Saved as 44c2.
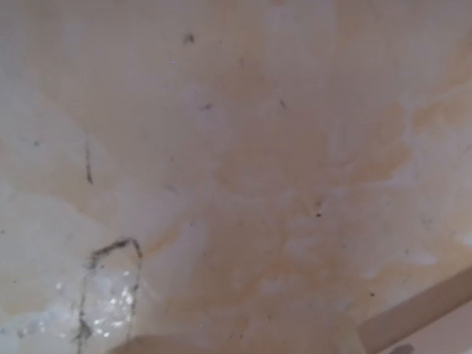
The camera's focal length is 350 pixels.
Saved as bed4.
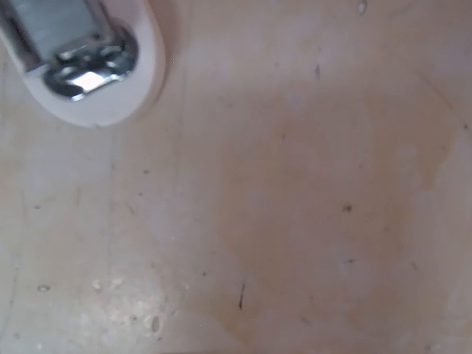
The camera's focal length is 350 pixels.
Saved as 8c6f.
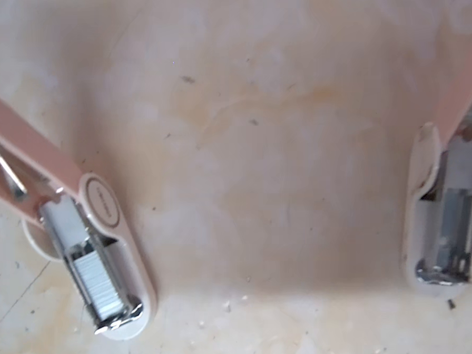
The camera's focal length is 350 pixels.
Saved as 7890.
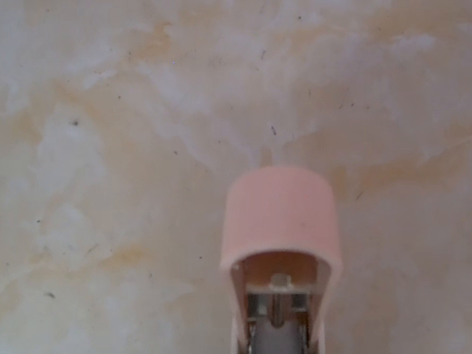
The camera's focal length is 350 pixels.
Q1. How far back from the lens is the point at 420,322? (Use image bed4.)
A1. 86mm

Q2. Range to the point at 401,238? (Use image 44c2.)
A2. 85mm

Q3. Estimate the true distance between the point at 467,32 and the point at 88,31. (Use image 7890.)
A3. 137mm

